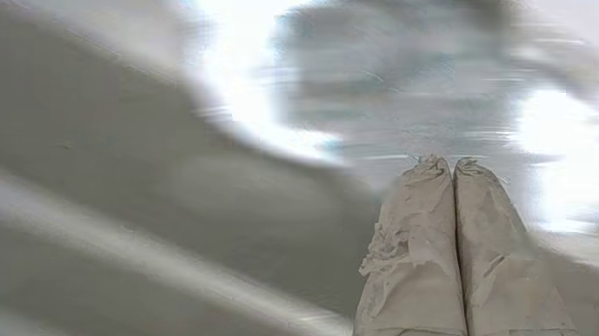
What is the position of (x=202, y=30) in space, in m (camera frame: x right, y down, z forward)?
(-0.056, -0.083, 0.364)

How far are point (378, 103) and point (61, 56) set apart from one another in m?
0.205

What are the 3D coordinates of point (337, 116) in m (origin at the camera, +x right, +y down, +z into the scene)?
(0.026, -0.032, 0.355)

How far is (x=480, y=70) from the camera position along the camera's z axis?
32.0cm

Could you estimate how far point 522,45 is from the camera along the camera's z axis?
0.308m

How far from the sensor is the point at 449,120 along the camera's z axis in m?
0.336

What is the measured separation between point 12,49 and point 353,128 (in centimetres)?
21.7

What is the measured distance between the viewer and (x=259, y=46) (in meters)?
0.353

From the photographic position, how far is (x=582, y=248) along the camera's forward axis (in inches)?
13.81

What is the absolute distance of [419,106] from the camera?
33.8 cm

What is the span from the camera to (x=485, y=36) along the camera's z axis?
31.2 cm

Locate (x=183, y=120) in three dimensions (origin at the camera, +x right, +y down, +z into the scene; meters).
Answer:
(-0.070, -0.029, 0.378)

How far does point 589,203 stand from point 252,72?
0.229 m

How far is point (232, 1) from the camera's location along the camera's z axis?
0.348 meters

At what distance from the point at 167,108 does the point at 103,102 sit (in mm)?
37

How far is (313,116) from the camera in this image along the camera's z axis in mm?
359

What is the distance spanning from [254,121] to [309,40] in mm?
66
